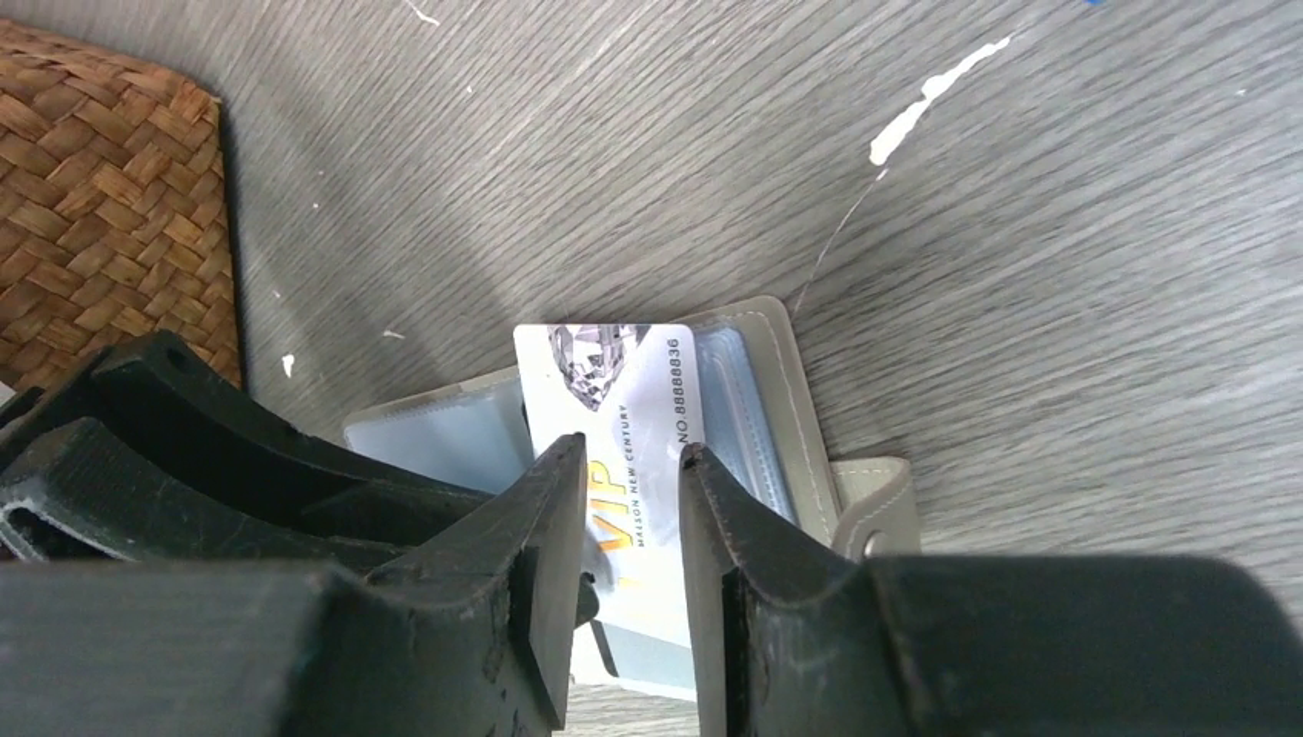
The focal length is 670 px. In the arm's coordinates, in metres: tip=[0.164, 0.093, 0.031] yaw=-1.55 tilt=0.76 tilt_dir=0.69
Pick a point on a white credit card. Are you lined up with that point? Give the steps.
White credit card: pixel (609, 375)
Spot straight below the gripper: (653, 440)
Error right in the picture ≈ -0.013 m
Error up in the picture ≈ 0.014 m
Picture right, in the arm's axes = (cos(yaw), sin(yaw)) = (cos(-1.55), sin(-1.55)) = (0.021, -1.000)
Picture up, in the arm's axes = (-sin(yaw), cos(yaw)) = (1.000, 0.021)
Move = error right × picture right + error up × picture up = -0.013 × (0.021, -1.000) + 0.014 × (1.000, 0.021) = (0.014, 0.013) m
Goal = tip + move = (0.164, 0.093) + (0.014, 0.013) = (0.178, 0.106) m
Distance to move = √(0.014² + 0.013²) = 0.019 m
Lined up (within 0.02 m)? 0.019 < 0.02, so yes
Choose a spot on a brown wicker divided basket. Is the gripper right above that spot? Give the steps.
Brown wicker divided basket: pixel (116, 246)
Spot straight below the gripper: (653, 440)
Error right in the picture ≈ -0.179 m
Error up in the picture ≈ 0.040 m
Picture right, in the arm's axes = (cos(yaw), sin(yaw)) = (cos(-1.55), sin(-1.55)) = (0.021, -1.000)
Picture up, in the arm's axes = (-sin(yaw), cos(yaw)) = (1.000, 0.021)
Move = error right × picture right + error up × picture up = -0.179 × (0.021, -1.000) + 0.040 × (1.000, 0.021) = (0.036, 0.180) m
Goal = tip + move = (0.164, 0.093) + (0.036, 0.180) = (0.200, 0.273) m
Distance to move = √(0.036² + 0.180²) = 0.184 m
Lined up (within 0.02 m)? 0.184 ≥ 0.02, so no
